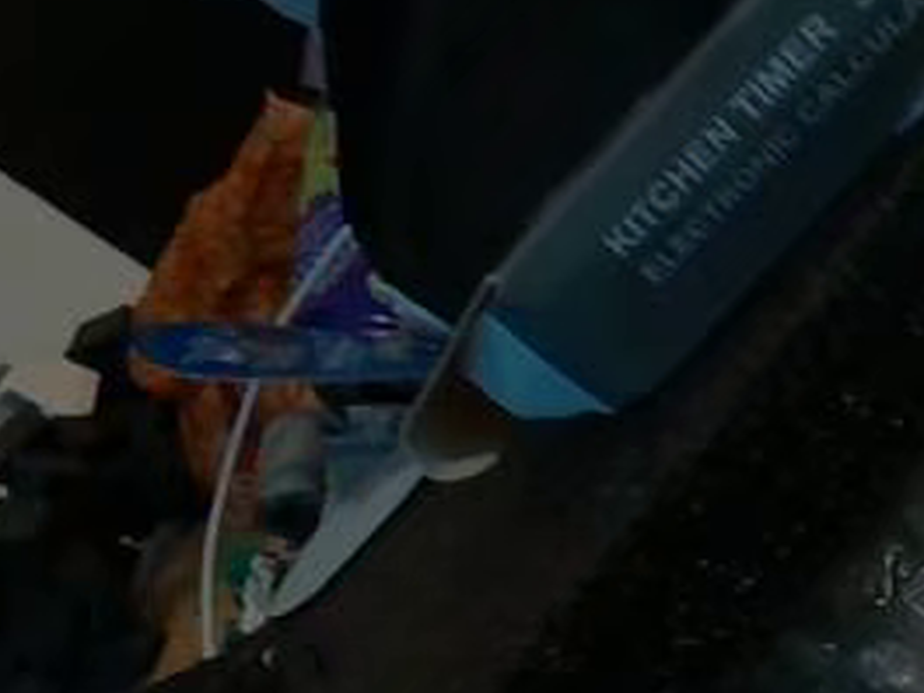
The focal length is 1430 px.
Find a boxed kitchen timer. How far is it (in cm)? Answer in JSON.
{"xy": [824, 82], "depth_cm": 15.3}
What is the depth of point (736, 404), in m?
0.142
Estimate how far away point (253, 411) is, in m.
0.505
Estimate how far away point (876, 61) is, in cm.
15.2
